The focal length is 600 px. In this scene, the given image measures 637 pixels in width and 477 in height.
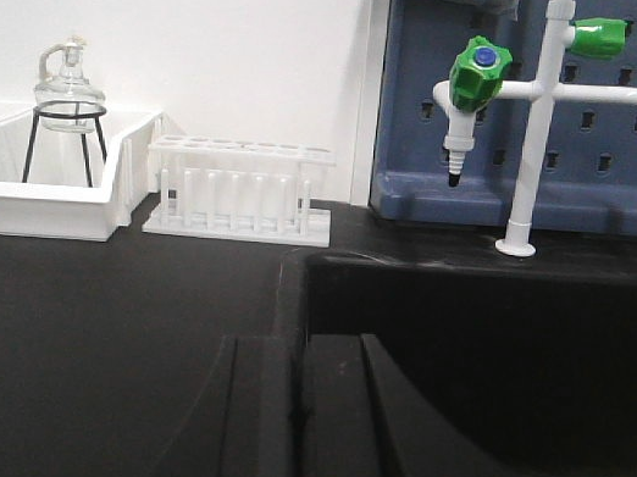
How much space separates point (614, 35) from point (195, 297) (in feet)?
1.590

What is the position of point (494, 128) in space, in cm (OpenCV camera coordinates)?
(23.7, -14.8, 81.9)

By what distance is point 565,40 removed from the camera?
24.52 inches

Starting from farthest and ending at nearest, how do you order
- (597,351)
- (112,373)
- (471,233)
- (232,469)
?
(471,233), (597,351), (112,373), (232,469)

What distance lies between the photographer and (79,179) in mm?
795

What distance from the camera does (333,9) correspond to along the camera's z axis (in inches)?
31.01

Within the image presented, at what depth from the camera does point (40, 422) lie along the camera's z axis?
1.300 feet

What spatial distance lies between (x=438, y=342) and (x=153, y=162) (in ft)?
1.421

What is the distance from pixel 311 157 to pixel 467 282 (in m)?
0.233

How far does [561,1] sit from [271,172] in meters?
0.355

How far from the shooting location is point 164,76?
0.816 metres

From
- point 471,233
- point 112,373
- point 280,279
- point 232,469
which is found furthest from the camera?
point 471,233

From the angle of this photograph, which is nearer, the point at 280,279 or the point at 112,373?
the point at 112,373

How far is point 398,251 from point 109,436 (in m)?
0.408

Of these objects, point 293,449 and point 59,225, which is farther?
point 59,225

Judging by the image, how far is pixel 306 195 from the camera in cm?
73.4

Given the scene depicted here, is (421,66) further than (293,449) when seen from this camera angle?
Yes

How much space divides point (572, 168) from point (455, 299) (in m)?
0.300

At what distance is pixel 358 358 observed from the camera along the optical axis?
0.362 feet

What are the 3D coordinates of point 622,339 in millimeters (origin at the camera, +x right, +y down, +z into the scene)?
(330, 110, 678)

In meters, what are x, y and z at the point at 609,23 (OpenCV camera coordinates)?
(0.290, -0.215, 0.613)

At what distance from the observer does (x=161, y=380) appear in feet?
1.467

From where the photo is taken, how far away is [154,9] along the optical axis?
0.784 m
